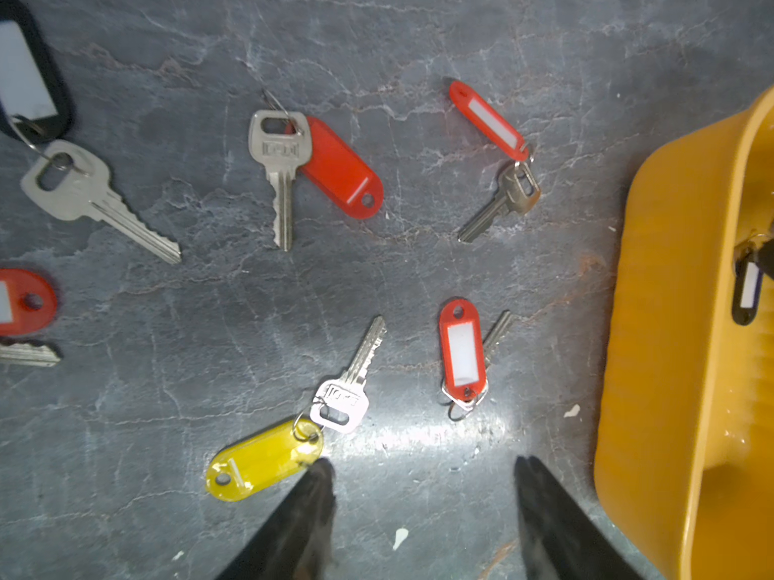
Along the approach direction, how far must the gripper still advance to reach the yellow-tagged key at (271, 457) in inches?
1.5 inches
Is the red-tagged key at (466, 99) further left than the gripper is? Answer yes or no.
no
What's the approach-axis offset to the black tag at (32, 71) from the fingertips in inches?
2.9 inches
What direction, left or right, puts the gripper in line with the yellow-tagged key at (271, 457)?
left
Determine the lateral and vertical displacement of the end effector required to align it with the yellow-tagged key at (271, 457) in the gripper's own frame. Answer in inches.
left: 2.7 inches; down: 1.8 inches
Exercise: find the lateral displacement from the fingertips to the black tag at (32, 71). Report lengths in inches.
left: 5.3 inches
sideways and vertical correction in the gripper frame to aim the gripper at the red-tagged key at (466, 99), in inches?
right: 0.8 inches; up: 3.4 inches
